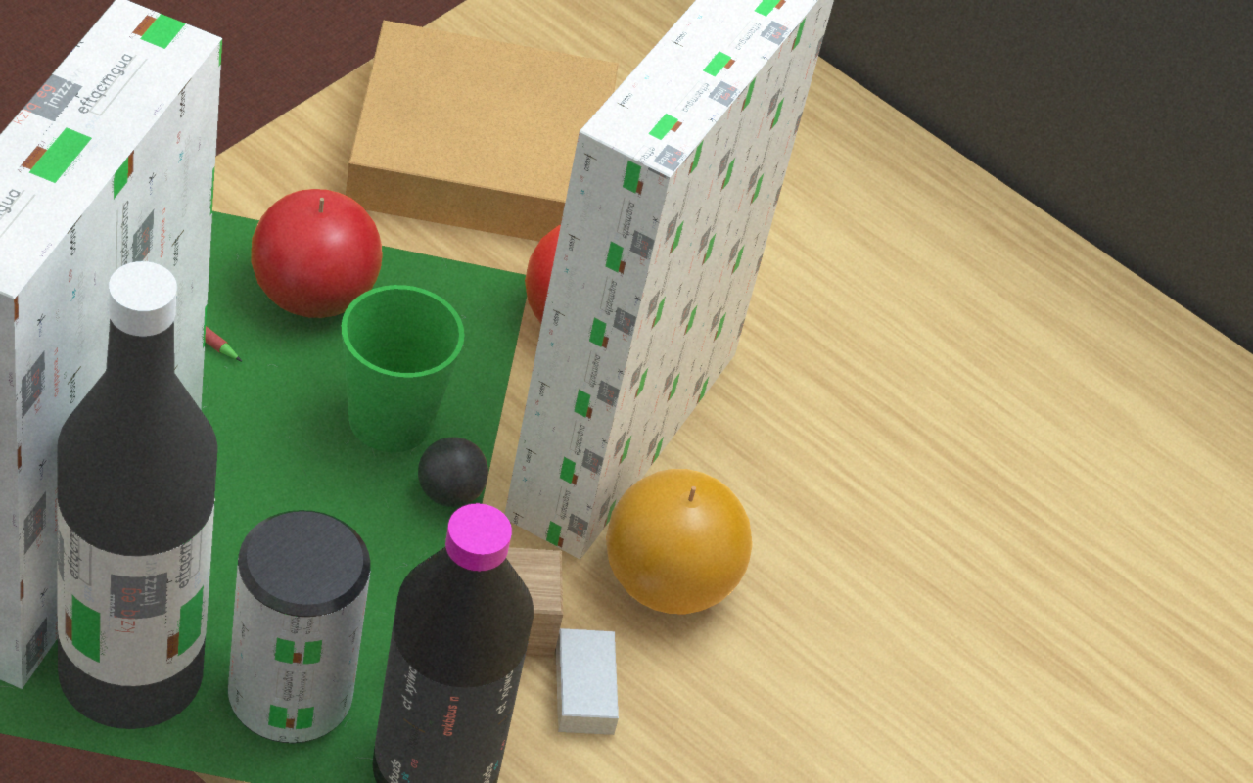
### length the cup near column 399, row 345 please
Lengthwise, the cup near column 399, row 345 comes in at around 0.10 meters.

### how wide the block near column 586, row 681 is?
For the block near column 586, row 681, the width is 0.03 meters.

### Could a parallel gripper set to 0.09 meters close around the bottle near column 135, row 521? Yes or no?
Yes

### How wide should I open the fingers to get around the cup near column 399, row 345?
The breadth of the cup near column 399, row 345 is about 0.06 meters.

